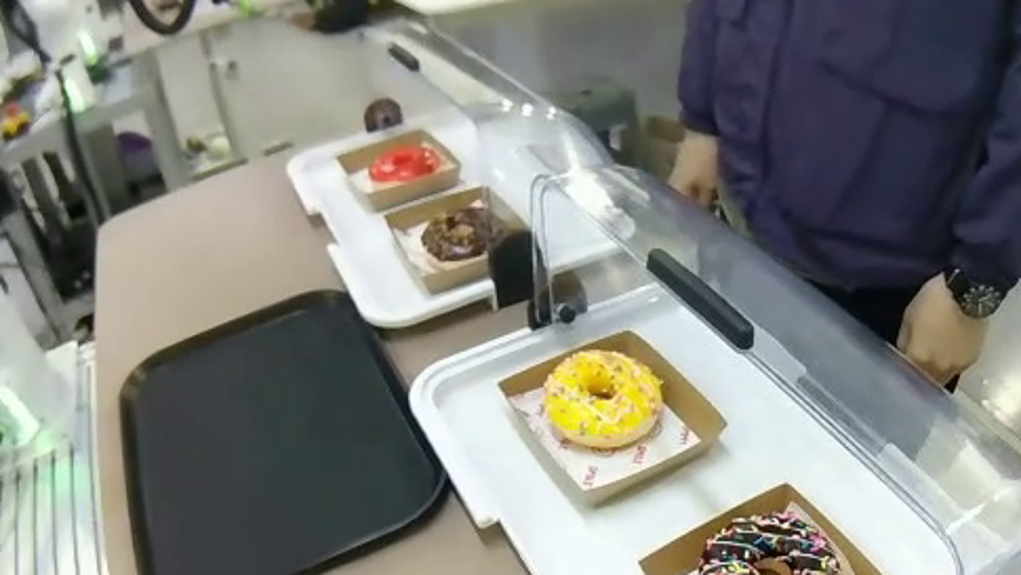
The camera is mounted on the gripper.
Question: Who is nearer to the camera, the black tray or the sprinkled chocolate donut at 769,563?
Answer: sprinkled chocolate donut

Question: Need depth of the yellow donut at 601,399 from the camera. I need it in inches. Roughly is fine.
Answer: 23

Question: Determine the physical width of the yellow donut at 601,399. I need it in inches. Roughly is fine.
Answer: 4

